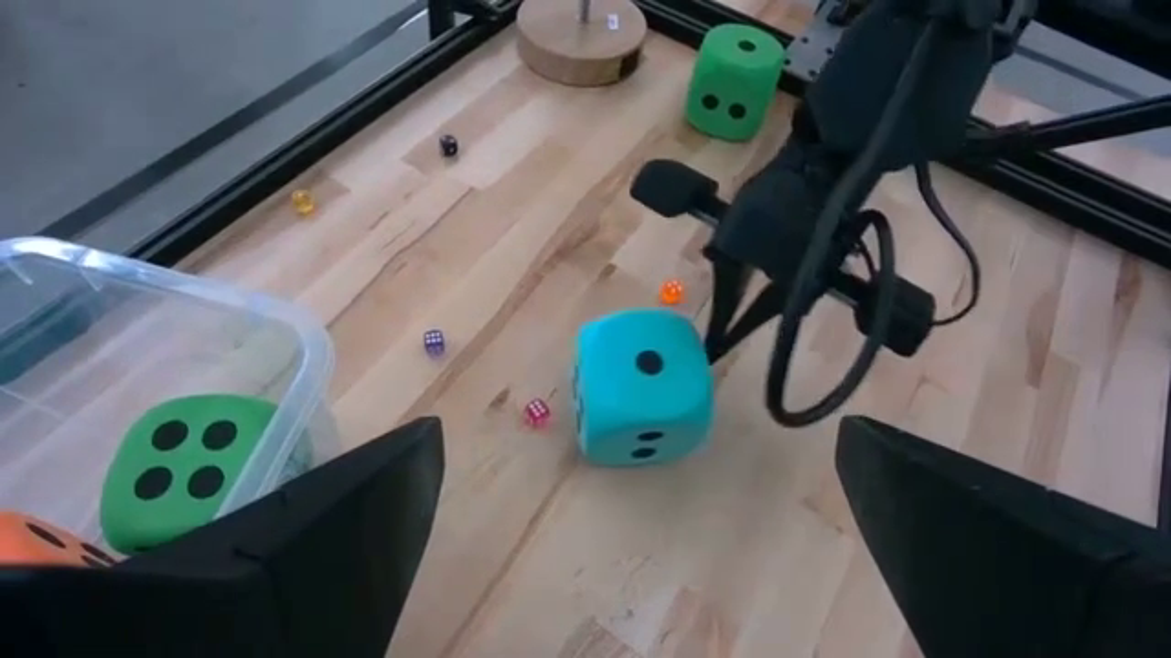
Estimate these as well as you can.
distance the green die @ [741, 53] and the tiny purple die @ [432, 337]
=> 38.2 cm
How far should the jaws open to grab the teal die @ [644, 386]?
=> 8.4 cm
